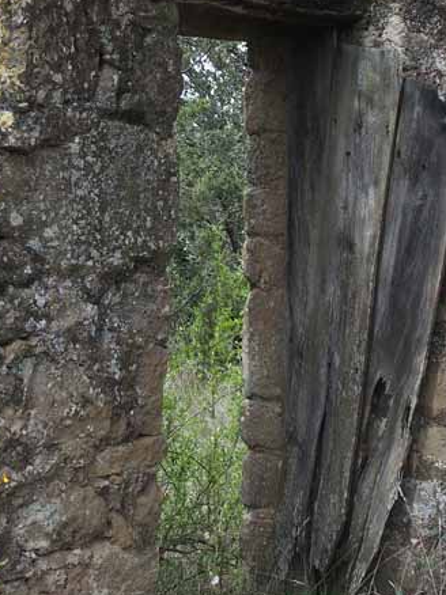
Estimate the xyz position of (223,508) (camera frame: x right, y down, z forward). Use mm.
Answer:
(1, 898, 5256)

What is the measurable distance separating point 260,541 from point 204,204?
453cm

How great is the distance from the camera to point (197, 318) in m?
7.34

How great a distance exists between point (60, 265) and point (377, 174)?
1.36 meters

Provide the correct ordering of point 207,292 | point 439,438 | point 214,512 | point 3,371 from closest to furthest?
1. point 3,371
2. point 439,438
3. point 214,512
4. point 207,292

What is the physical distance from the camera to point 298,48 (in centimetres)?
446

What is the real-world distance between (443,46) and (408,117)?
0.27m

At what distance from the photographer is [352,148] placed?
4.19m

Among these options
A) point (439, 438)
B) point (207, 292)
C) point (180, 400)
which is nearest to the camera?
point (439, 438)

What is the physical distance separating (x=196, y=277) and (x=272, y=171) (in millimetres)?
4040

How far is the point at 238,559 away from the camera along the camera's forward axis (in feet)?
15.8

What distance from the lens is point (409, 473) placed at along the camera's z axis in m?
4.14

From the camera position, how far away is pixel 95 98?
10.7ft

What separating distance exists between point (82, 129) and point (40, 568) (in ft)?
3.82

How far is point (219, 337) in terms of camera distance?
7.06 metres

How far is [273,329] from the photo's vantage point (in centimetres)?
462

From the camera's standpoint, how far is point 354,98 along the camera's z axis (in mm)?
4182

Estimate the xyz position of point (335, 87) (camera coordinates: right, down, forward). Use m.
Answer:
(0.40, -0.75, 4.28)

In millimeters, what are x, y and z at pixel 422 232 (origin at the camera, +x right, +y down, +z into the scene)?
(659, -215, 4014)

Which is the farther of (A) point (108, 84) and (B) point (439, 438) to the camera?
(B) point (439, 438)

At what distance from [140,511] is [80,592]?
299mm

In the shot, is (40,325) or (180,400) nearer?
(40,325)

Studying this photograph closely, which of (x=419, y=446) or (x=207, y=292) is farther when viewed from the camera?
(x=207, y=292)
